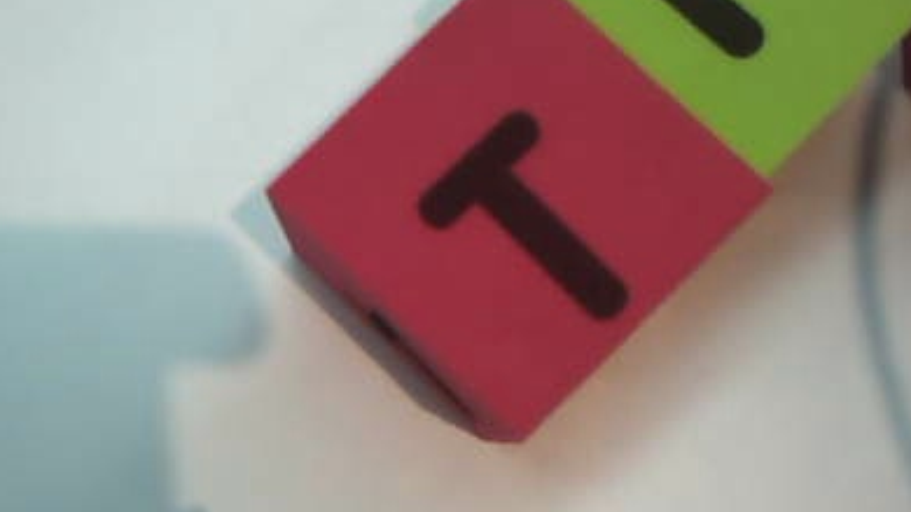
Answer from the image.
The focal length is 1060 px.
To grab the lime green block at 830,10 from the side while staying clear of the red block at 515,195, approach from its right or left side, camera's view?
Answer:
Right.
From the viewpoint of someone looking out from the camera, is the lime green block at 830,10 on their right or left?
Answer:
Right.
